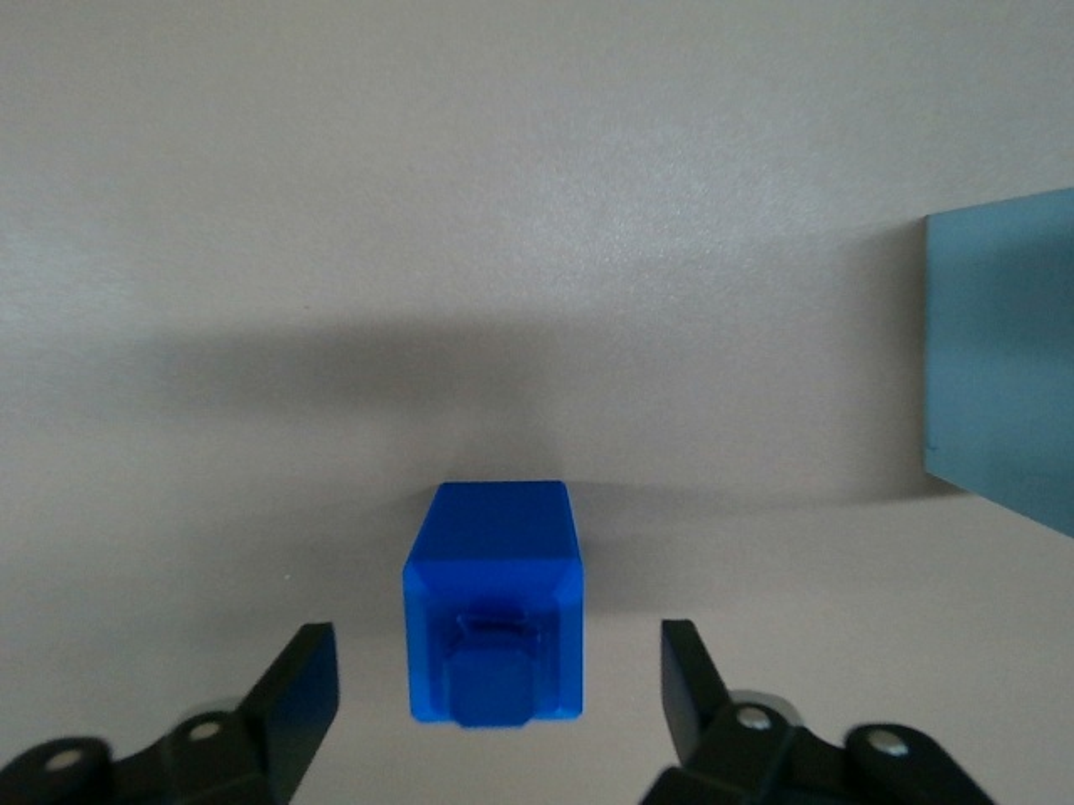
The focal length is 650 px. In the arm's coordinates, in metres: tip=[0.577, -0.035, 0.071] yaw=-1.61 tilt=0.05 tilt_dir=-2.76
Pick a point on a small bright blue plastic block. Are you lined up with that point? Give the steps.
Small bright blue plastic block: at (495, 604)
Where the gripper would land: (503, 625)
Error right in the picture: about -0.002 m
Error up in the picture: about 0.002 m
Picture right, in the arm's axes = (cos(yaw), sin(yaw)) = (cos(-1.61), sin(-1.61)) = (-0.039, -0.999)
Picture up, in the arm's axes = (-sin(yaw), cos(yaw)) = (0.999, -0.039)
Move = error right * picture right + error up * picture up = -0.002 * (-0.039, -0.999) + 0.002 * (0.999, -0.039) = (0.002, 0.002) m
Target = tip + move = (0.577, -0.035) + (0.002, 0.002) = (0.579, -0.033) m
Distance to move = sqrt(0.002^2 + 0.002^2) = 0.003 m
Lined up (within 0.02 m)? 0.003 < 0.02, so yes
